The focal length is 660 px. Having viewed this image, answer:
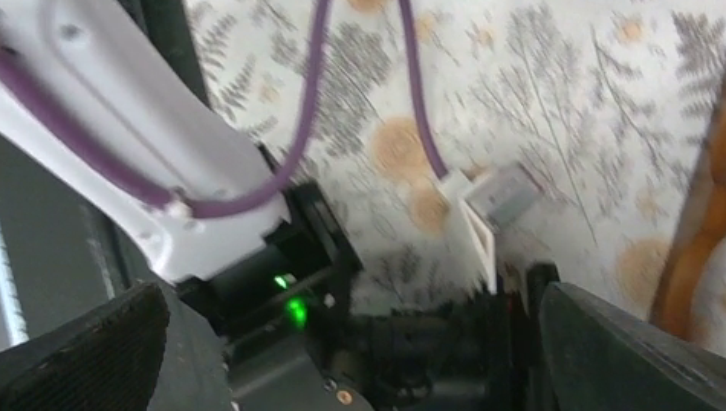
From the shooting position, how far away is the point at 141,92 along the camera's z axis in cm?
20.8

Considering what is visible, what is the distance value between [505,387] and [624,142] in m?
0.188

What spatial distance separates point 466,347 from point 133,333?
227 millimetres

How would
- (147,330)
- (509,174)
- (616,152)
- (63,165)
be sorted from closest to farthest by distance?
(147,330), (63,165), (509,174), (616,152)

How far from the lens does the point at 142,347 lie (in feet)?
0.430

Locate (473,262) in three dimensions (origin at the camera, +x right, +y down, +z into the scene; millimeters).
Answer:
(59, 30, 353)

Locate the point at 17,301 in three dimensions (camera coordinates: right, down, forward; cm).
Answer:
(-22.0, 6.1, 41.7)

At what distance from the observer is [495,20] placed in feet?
1.388

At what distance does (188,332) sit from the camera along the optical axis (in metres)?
0.413

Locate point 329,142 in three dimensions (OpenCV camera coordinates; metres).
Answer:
(-0.021, -0.040, 0.421)

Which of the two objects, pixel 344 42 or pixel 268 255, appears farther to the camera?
pixel 344 42

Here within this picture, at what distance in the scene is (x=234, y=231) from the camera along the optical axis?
0.916 feet

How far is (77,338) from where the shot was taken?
0.339ft

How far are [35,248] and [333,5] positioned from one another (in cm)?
24.6

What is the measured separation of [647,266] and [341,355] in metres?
0.227

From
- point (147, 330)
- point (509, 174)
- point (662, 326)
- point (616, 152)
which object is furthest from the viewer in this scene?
point (616, 152)

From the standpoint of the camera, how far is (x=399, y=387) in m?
0.320

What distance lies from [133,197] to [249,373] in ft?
0.262

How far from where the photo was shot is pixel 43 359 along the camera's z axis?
9.5cm

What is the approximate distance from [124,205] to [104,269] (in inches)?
7.59

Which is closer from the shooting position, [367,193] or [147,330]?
[147,330]

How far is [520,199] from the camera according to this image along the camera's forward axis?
356 millimetres
